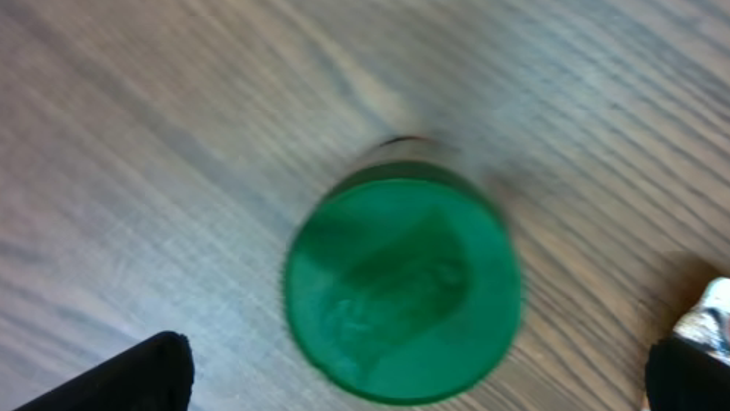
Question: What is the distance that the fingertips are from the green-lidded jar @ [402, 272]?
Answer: 29 millimeters

